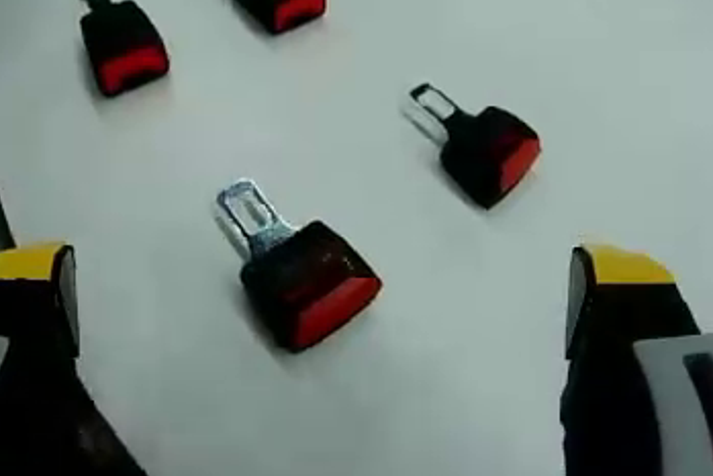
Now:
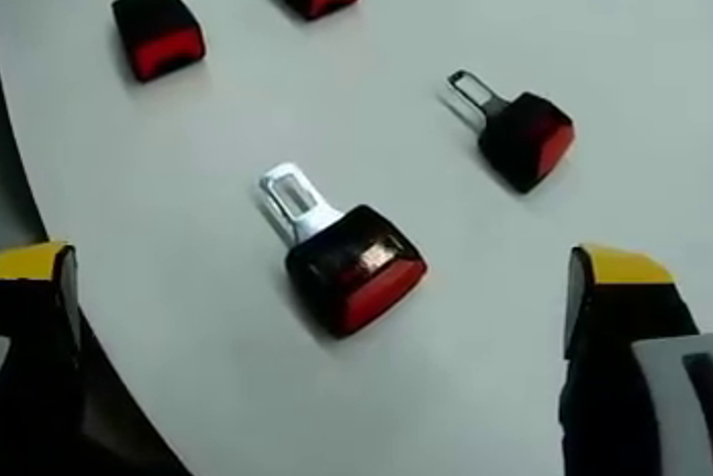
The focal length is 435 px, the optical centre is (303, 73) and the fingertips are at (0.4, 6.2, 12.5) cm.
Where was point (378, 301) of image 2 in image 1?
[333, 317]
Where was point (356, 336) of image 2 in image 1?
[311, 350]
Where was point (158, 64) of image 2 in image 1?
[123, 80]
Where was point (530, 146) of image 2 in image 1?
[492, 161]
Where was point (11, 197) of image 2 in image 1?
out of view
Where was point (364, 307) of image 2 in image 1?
[318, 322]
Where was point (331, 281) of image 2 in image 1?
[285, 297]
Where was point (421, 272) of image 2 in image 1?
[376, 288]
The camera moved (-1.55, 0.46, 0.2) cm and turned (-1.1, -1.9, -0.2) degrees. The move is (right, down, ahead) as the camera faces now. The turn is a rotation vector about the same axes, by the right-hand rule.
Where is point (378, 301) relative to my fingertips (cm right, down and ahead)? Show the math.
Same point in image 1: (333, 317)
Lens distortion: too large to triangulate
Depth by eye: about 17.3 cm
Right of the camera: about 3.3 cm
Down from the camera: about 10.2 cm
From the fingertips = (right, down, depth) - fingertips = (3.3, 10.2, 17.3) - (0.4, 6.2, 12.5) = (2.9, 4.0, 4.8) cm
Between the fingers? no
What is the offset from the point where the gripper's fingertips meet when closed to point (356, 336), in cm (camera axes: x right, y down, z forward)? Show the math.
Same point in image 1: (311, 350)
Lens distortion: too large to triangulate
Depth by eye: about 17.8 cm
Right of the camera: about 2.5 cm
Down from the camera: about 12.5 cm
From the fingertips = (right, down, depth) - fingertips = (2.5, 12.5, 17.8) - (0.4, 6.2, 12.5) = (2.1, 6.3, 5.3) cm
Between the fingers? no
